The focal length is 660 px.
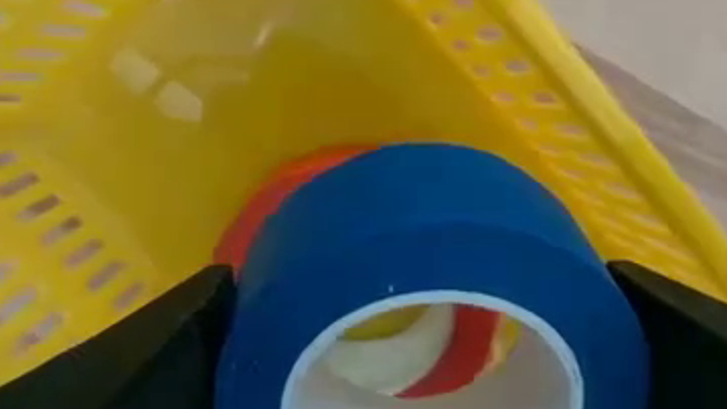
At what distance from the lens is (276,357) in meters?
0.091

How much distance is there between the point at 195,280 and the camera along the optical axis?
0.099 m

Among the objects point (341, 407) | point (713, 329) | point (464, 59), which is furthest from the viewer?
point (464, 59)

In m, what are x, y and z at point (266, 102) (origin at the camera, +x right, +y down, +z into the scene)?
(-0.023, -0.024, 0.157)

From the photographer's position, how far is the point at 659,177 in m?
0.121

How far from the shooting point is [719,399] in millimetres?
77

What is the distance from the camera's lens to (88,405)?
63 mm

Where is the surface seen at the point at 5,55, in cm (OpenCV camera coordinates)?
(-7.8, -3.3, 14.4)

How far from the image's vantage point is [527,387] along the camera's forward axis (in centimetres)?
11.0

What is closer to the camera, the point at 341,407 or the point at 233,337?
the point at 233,337

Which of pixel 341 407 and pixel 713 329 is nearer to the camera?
pixel 713 329

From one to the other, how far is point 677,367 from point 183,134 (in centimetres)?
11.9

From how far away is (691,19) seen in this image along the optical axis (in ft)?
0.484

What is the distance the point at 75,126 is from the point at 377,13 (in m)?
0.078

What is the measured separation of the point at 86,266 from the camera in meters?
0.156

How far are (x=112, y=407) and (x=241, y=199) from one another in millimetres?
101

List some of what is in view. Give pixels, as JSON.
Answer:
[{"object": "dark blue tape roll", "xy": [418, 331]}, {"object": "red tape roll", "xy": [262, 209]}]

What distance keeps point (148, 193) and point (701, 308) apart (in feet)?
0.414
